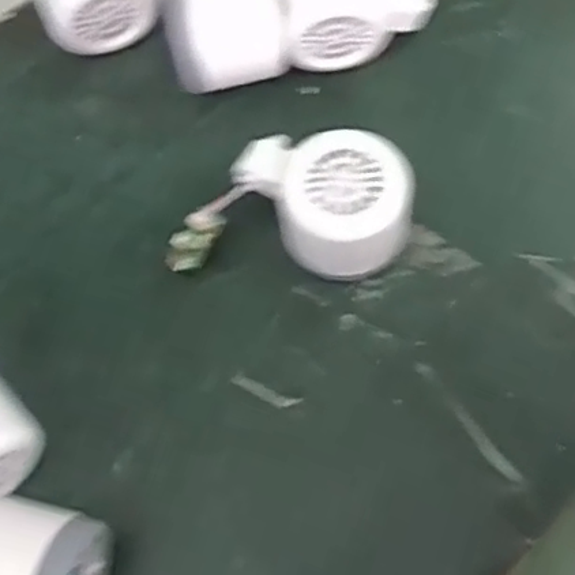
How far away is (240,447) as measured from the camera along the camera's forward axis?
0.390 metres

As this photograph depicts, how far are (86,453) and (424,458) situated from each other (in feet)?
0.496

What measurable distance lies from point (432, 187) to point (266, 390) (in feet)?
0.448

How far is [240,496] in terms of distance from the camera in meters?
0.380

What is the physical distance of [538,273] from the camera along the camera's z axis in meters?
0.418

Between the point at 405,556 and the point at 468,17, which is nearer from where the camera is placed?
the point at 405,556

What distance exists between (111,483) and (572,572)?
2.607 ft

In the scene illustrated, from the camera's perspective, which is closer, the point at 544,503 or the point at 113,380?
the point at 544,503

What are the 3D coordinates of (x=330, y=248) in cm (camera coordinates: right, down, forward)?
(2.0, -1.8, 38.0)

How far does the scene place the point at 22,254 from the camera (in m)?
0.440

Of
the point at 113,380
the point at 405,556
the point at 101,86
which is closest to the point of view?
the point at 405,556

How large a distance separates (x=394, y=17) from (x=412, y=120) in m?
0.057

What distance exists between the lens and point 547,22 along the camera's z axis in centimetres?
47.2

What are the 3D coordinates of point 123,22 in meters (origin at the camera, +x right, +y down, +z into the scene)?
(-0.091, -0.148, 0.464)

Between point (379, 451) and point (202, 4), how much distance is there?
0.780 ft

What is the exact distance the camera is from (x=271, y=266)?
1.404ft

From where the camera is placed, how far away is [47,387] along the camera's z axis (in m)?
0.406

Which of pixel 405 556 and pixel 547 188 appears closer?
pixel 405 556

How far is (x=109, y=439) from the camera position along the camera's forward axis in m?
0.393

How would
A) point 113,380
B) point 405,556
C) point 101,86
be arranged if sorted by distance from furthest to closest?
point 101,86 → point 113,380 → point 405,556

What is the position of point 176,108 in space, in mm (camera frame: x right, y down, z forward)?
(-62, -101, 471)

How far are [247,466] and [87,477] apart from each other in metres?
0.070

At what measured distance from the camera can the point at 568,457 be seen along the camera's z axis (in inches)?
14.84
